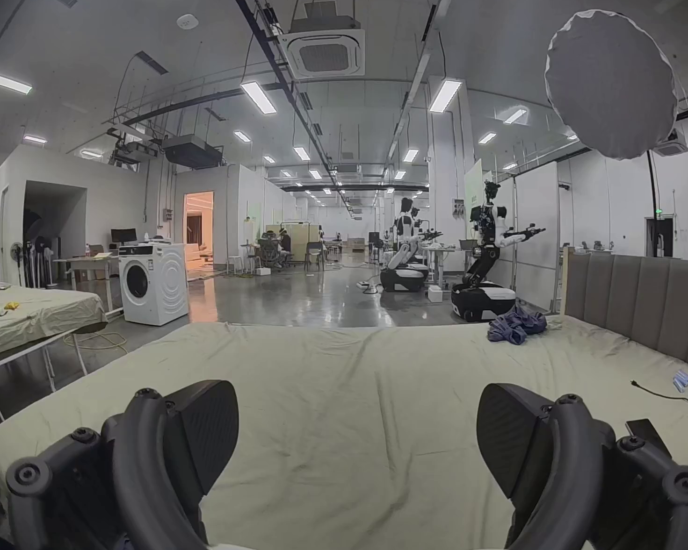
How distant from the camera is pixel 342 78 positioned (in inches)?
227.19

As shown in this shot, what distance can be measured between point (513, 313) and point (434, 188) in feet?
18.918

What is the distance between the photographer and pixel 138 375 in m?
0.621

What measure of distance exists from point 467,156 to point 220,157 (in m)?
6.795

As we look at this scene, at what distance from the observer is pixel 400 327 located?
1.158m

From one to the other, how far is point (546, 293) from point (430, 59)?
5768 millimetres

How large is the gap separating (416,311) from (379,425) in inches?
109.10

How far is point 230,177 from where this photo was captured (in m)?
6.899

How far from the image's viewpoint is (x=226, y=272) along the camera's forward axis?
680.4 centimetres

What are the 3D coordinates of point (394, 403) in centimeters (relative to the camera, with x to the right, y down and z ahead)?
(11.8, 30.9, 57.9)

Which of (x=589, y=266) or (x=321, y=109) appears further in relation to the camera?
(x=321, y=109)

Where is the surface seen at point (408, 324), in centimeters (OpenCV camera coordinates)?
(66.9, 52.1, 270.6)

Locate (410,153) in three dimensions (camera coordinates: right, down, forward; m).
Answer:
(1.975, -3.651, 7.213)

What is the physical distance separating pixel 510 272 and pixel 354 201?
5650mm

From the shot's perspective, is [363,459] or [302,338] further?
[302,338]

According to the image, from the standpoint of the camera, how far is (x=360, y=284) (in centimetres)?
483.3

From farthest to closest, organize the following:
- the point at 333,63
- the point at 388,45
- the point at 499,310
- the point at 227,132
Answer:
the point at 227,132, the point at 388,45, the point at 333,63, the point at 499,310

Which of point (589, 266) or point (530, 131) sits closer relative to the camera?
point (589, 266)

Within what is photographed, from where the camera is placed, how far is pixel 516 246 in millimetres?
3241

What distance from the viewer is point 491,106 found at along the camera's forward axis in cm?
620.2

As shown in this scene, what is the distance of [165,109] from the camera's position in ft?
13.219

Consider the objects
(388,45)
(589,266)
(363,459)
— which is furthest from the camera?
(388,45)

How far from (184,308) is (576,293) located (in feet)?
11.643
